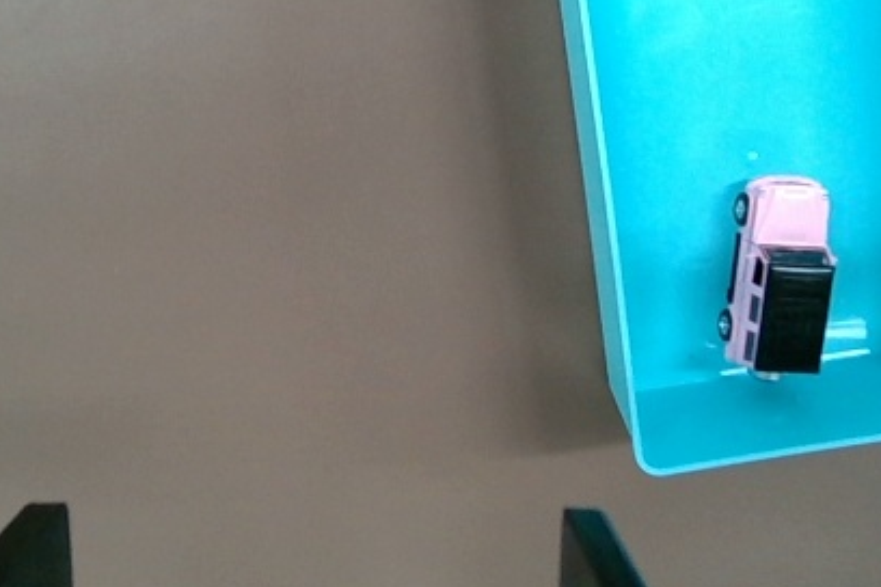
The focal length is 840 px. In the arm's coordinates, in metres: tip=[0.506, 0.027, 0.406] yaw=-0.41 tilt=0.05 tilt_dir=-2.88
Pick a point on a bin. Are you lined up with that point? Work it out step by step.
Bin: pixel (599, 199)
Going straight down, the gripper lands at: (381, 223)
Error right in the image ≈ 0.131 m
Error up in the image ≈ 0.022 m
Image right, in the arm's axes = (cos(yaw), sin(yaw)) = (cos(-0.41), sin(-0.41)) = (0.917, -0.399)
Image up, in the arm's axes = (-sin(yaw), cos(yaw)) = (0.399, 0.917)
Move = error right · image right + error up · image up = 0.131 · (0.917, -0.399) + 0.022 · (0.399, 0.917) = (0.129, -0.032) m
New position = tip + move = (0.506, 0.027) + (0.129, -0.032) = (0.635, -0.005) m
Distance to move = √(0.129² + (-0.032)²) = 0.133 m
Lined up (within 0.02 m)? 0.133 ≥ 0.02, so no
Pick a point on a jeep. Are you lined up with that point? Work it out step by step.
Jeep: pixel (776, 275)
Going straight down, the gripper lands at: (381, 223)
Error right in the image ≈ 0.246 m
Error up in the image ≈ -0.028 m
Image right, in the arm's axes = (cos(yaw), sin(yaw)) = (cos(-0.41), sin(-0.41)) = (0.917, -0.399)
Image up, in the arm's axes = (-sin(yaw), cos(yaw)) = (0.399, 0.917)
Move = error right · image right + error up · image up = 0.246 · (0.917, -0.399) + (-0.028) · (0.399, 0.917) = (0.214, -0.124) m
New position = tip + move = (0.506, 0.027) + (0.214, -0.124) = (0.720, -0.097) m
Distance to move = √(0.214² + (-0.124)²) = 0.247 m
Lined up (within 0.02 m)? 0.247 ≥ 0.02, so no
